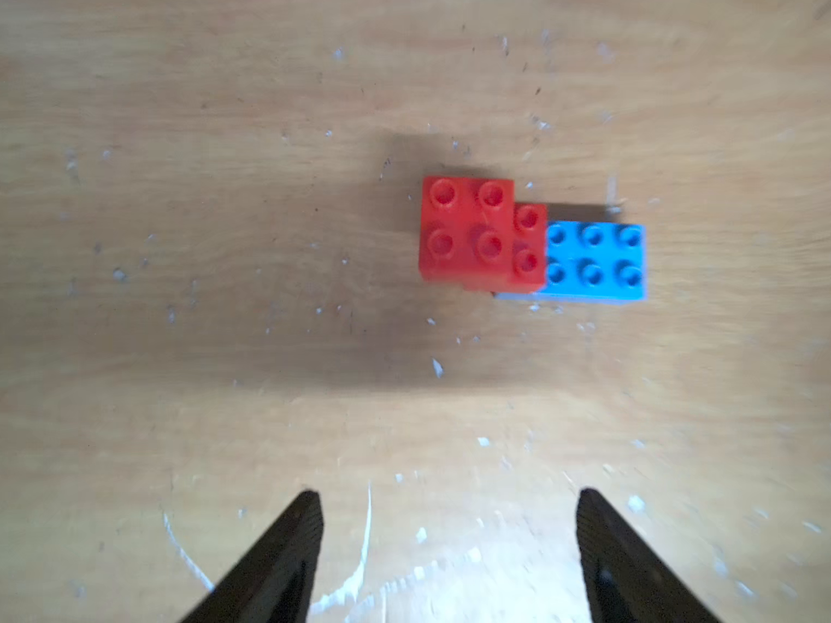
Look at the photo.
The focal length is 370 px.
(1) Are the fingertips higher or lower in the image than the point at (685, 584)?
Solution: higher
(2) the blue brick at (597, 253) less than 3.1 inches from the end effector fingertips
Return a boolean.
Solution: false
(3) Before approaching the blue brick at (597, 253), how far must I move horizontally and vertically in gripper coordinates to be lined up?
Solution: right: 2.8 inches / up: 1.2 inches
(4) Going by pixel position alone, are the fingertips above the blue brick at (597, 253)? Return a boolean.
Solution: false
